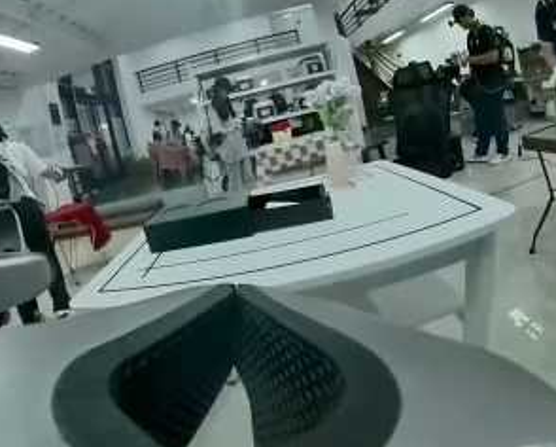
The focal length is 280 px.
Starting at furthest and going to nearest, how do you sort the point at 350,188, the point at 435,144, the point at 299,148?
the point at 299,148 > the point at 435,144 > the point at 350,188

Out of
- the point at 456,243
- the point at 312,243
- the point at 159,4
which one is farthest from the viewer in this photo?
the point at 159,4

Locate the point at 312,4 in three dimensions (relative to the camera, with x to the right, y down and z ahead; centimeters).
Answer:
(62.2, -321.0, 347.3)

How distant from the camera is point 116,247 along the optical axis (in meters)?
3.096

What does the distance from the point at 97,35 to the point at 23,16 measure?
4.803 ft

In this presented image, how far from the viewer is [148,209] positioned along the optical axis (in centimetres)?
433.4

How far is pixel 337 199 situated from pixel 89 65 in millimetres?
4836

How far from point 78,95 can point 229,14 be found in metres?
2.915

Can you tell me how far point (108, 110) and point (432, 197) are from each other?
4.905 m

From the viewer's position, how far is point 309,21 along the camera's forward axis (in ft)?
12.289

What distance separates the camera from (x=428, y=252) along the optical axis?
17.08 inches

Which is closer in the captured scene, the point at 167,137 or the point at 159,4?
the point at 159,4

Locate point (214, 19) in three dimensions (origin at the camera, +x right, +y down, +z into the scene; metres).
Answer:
(-0.920, -3.057, 3.525)

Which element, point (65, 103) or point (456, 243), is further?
point (65, 103)

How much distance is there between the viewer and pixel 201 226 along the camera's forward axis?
1.983 ft

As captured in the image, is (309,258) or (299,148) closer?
(309,258)

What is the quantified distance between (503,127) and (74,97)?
620.4 centimetres

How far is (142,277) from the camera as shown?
52.1 cm

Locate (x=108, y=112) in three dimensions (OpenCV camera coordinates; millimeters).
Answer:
(-2804, -1737, 3953)

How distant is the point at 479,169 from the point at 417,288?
293.0 centimetres

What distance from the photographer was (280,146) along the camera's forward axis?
2341 mm

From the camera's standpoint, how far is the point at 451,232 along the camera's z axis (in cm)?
44.0

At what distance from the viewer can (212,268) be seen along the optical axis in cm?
51.6
